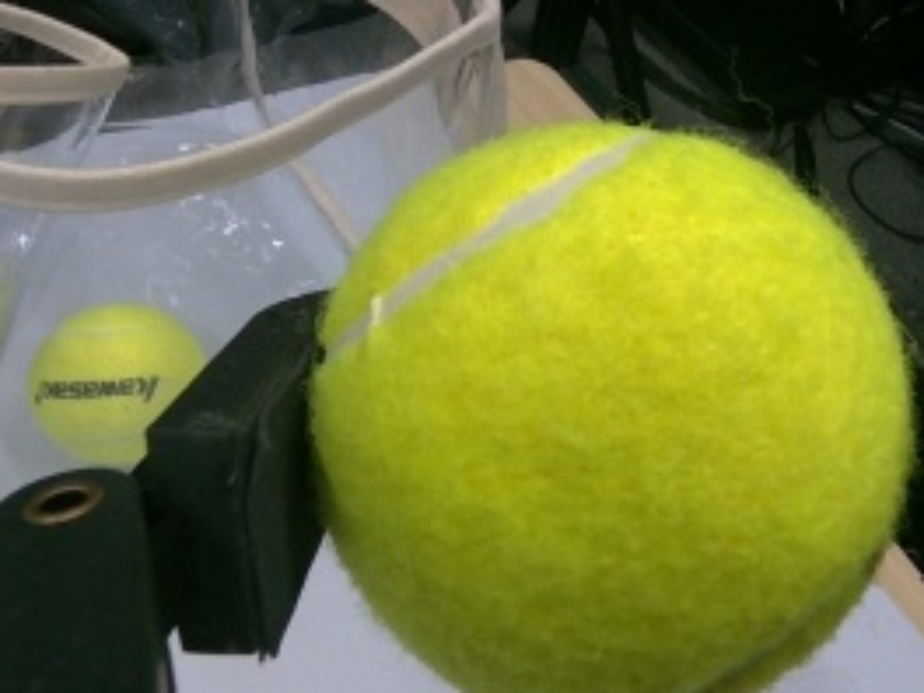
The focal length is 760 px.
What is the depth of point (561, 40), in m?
1.559
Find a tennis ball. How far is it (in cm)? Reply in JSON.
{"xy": [614, 428], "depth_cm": 6.6}
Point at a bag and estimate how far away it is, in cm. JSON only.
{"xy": [176, 113], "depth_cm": 45.8}
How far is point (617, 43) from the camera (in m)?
1.497
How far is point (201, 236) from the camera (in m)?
0.413
